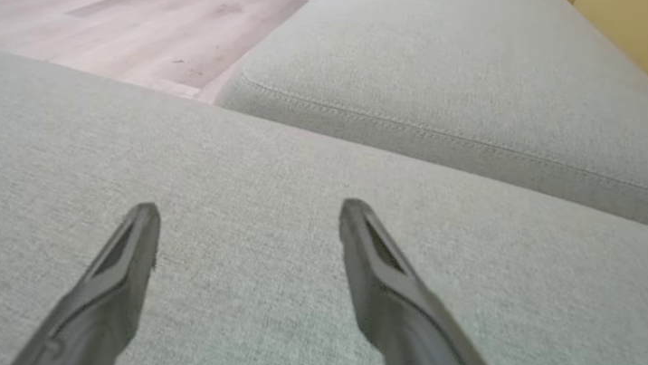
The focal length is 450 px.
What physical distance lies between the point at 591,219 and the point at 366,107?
0.226 m

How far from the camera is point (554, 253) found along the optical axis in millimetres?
253

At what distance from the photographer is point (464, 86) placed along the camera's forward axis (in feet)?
1.639

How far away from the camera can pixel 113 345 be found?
0.249 feet

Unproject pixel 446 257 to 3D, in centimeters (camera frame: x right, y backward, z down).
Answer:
(5.7, -22.4, 3.6)

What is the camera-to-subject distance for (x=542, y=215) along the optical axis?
292 millimetres

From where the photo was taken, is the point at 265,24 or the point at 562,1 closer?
the point at 562,1

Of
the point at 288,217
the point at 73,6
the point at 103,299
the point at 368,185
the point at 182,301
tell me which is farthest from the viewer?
the point at 73,6

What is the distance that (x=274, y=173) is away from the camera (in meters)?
0.257

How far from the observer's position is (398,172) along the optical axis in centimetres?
29.5

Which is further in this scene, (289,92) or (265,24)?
(265,24)

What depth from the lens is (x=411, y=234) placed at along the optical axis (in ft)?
0.772

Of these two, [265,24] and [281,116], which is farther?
[265,24]

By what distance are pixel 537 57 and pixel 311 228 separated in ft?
1.626

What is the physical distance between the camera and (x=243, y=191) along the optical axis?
0.232 m

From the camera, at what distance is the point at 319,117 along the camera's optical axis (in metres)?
0.465

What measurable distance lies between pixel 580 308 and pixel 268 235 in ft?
0.464

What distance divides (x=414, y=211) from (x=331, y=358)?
0.115 m

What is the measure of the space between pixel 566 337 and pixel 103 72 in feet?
4.142

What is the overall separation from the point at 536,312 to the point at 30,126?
11.17 inches

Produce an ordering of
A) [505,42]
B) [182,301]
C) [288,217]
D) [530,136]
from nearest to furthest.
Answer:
[182,301] < [288,217] < [530,136] < [505,42]

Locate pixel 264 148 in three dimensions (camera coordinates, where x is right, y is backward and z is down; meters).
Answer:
(-0.038, -0.286, -0.022)

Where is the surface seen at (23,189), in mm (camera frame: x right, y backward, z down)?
(-145, -194, 4)
